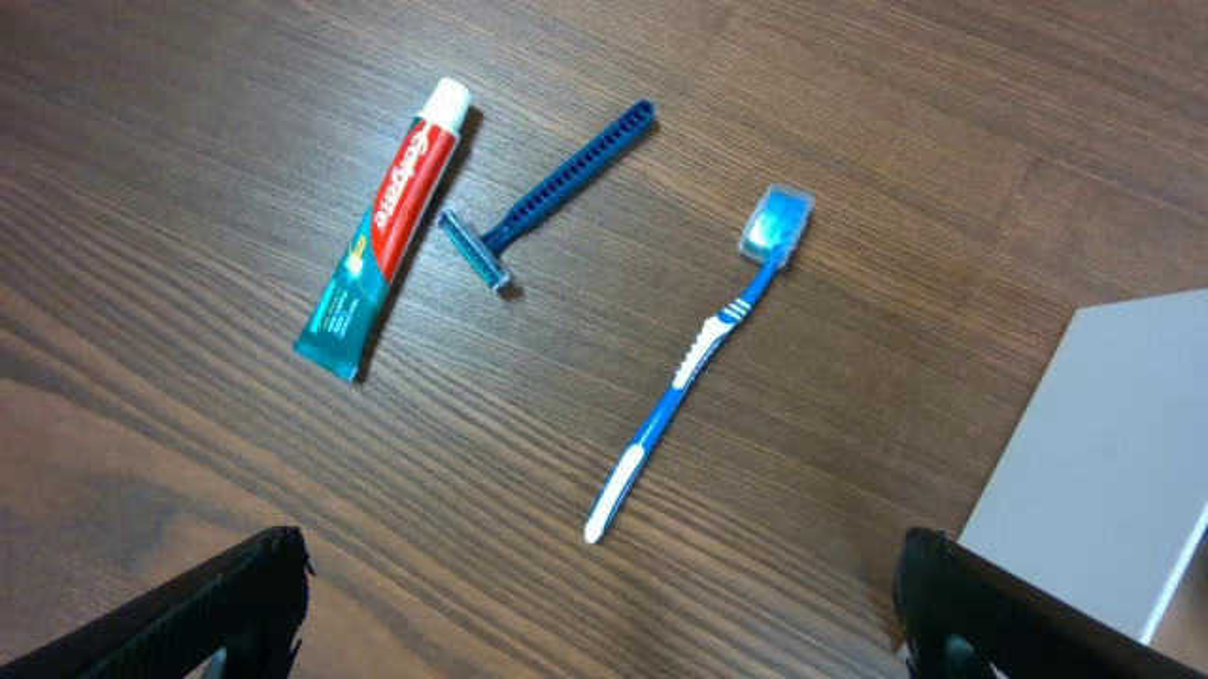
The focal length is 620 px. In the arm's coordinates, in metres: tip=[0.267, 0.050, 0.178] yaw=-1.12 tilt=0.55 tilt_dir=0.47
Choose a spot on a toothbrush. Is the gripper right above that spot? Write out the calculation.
Toothbrush: pixel (769, 242)
Spot straight below the gripper: (605, 453)
Offset right in the picture: about 0.073 m
Offset up in the picture: about 0.097 m
Picture right, in the arm's axes = (cos(yaw), sin(yaw)) = (cos(-1.12), sin(-1.12)) = (0.436, -0.900)
Picture up, in the arm's axes = (-sin(yaw), cos(yaw)) = (0.900, 0.436)
Move = offset right * picture right + offset up * picture up = 0.073 * (0.436, -0.900) + 0.097 * (0.900, 0.436) = (0.119, -0.023) m
Goal = tip + move = (0.267, 0.050) + (0.119, -0.023) = (0.386, 0.027) m
Length of the move = sqrt(0.119^2 + (-0.023)^2) = 0.121 m
Lined up (within 0.02 m)? 0.121 >= 0.02, so no
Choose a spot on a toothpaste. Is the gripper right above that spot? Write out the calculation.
Toothpaste: pixel (336, 331)
Spot straight below the gripper: (605, 453)
Offset right in the picture: about -0.124 m
Offset up in the picture: about 0.054 m
Picture right, in the arm's axes = (cos(yaw), sin(yaw)) = (cos(-1.12), sin(-1.12)) = (0.436, -0.900)
Picture up, in the arm's axes = (-sin(yaw), cos(yaw)) = (0.900, 0.436)
Move = offset right * picture right + offset up * picture up = -0.124 * (0.436, -0.900) + 0.054 * (0.900, 0.436) = (-0.005, 0.135) m
Goal = tip + move = (0.267, 0.050) + (-0.005, 0.135) = (0.262, 0.185) m
Length of the move = sqrt((-0.005)^2 + 0.135^2) = 0.135 m
Lined up (within 0.02 m)? 0.135 >= 0.02, so no
